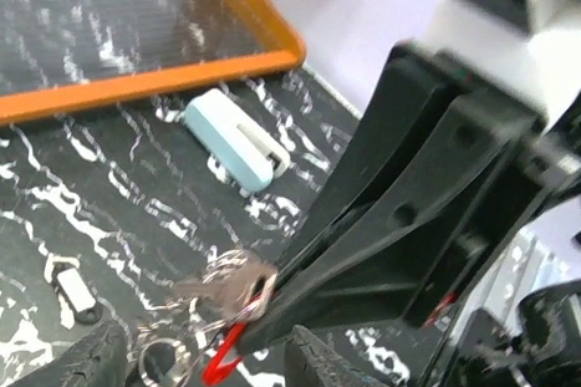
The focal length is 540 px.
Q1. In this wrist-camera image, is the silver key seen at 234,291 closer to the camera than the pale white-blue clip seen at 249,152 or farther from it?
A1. closer

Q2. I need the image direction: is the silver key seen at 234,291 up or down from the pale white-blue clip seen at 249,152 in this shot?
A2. down

